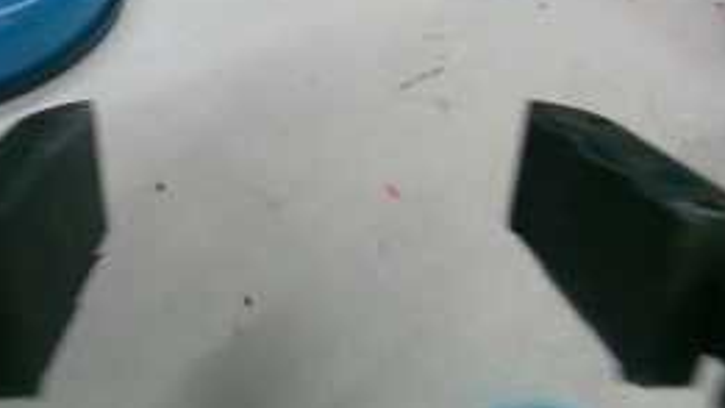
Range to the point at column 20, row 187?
It's about 6.9cm away.

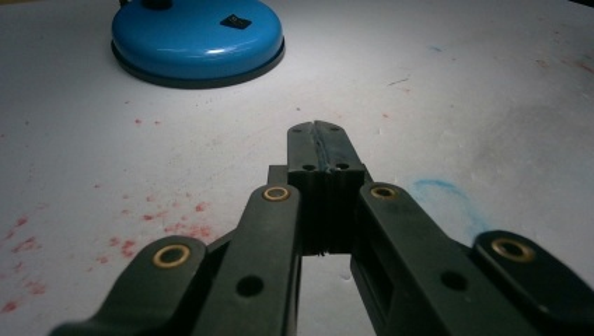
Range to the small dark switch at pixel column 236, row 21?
It's about 24.8cm away.

